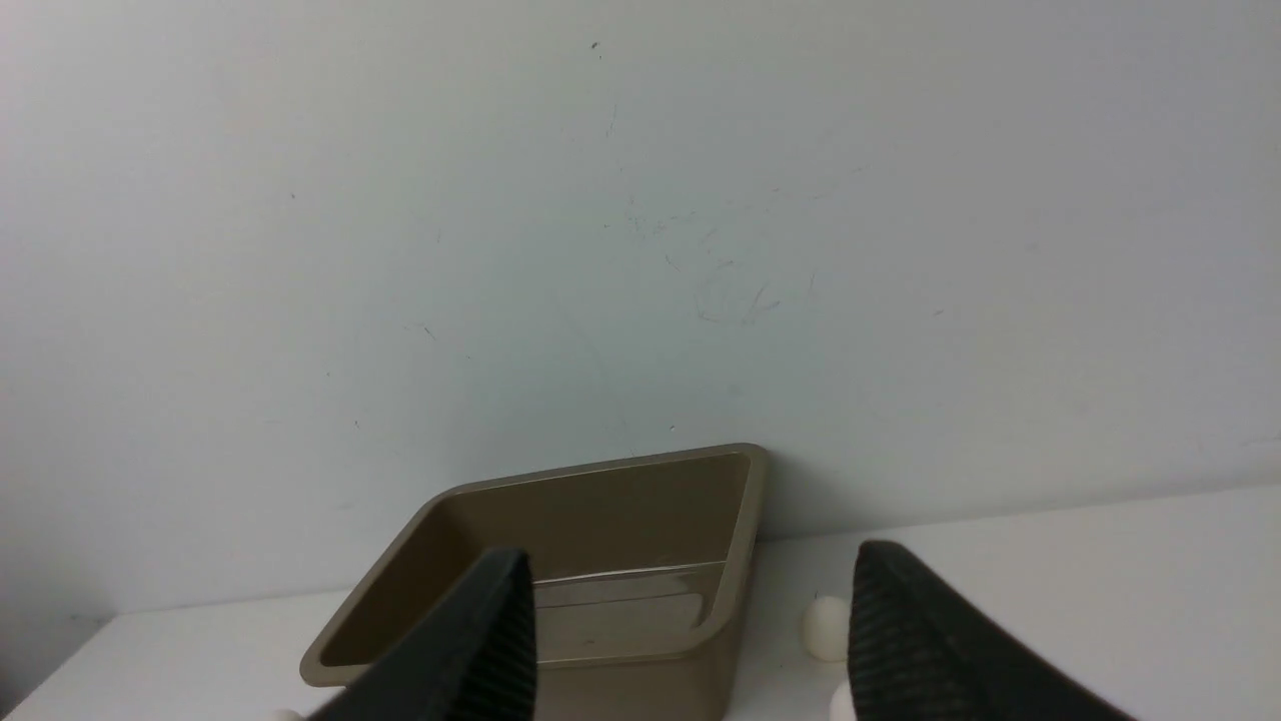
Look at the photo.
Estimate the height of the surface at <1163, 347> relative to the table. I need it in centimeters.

It's 11.1 cm up.

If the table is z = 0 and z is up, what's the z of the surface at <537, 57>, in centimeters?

It's 40.2 cm up.

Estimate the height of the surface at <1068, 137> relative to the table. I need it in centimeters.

Its height is 26.4 cm.

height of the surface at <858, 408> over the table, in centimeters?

Its height is 10.2 cm.

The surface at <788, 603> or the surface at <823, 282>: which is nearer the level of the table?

It's the surface at <788, 603>.

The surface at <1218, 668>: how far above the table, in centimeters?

Its height is 0.0 cm.

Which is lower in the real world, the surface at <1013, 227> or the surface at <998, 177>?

It's the surface at <1013, 227>.

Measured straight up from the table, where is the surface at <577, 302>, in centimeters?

It's 22.9 cm up.

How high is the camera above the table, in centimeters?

The camera is at 42.3 cm.

